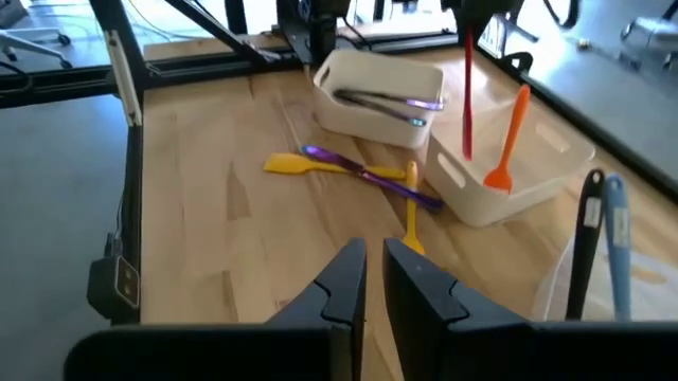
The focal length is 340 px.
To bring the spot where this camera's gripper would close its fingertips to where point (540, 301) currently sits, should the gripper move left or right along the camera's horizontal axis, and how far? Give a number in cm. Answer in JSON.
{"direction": "right", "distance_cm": 20.1}

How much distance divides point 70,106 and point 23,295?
1197 millimetres

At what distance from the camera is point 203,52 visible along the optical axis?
71.1 centimetres

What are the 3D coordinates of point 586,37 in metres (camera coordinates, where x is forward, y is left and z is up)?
(2.815, -1.990, 1.269)

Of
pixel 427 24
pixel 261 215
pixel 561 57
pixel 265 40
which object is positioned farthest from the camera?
pixel 561 57

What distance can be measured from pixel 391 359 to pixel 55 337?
1251 millimetres

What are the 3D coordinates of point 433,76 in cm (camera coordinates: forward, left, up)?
(57.2, -14.7, 19.0)

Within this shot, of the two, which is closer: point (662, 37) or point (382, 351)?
point (382, 351)

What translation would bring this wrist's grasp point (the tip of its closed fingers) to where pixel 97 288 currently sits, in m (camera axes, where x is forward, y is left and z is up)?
(0.205, 0.240, -0.072)

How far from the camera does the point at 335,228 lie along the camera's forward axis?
444mm

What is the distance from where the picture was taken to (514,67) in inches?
29.15

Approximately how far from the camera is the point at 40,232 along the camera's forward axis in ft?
4.393

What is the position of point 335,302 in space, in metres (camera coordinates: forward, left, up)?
(0.064, 0.002, -0.021)

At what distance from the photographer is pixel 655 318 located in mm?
378

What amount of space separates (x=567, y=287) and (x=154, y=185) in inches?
20.46

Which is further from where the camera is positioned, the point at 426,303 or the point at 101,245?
the point at 101,245

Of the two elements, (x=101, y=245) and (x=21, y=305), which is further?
(x=101, y=245)

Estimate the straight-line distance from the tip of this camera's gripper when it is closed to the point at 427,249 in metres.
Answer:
0.339

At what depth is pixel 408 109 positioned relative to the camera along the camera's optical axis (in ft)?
1.721

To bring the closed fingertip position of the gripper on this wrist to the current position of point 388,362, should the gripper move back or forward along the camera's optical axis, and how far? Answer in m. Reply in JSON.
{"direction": "forward", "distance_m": 0.227}

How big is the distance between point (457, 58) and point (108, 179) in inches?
61.16

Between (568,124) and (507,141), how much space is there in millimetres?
245

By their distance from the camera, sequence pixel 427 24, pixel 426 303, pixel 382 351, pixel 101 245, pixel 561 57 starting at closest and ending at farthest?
pixel 426 303 < pixel 382 351 < pixel 427 24 < pixel 101 245 < pixel 561 57

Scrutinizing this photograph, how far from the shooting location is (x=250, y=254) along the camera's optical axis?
0.410m

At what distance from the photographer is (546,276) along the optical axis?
1.337 feet

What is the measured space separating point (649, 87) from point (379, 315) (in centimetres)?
292.8

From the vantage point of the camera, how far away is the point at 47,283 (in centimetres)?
119.8
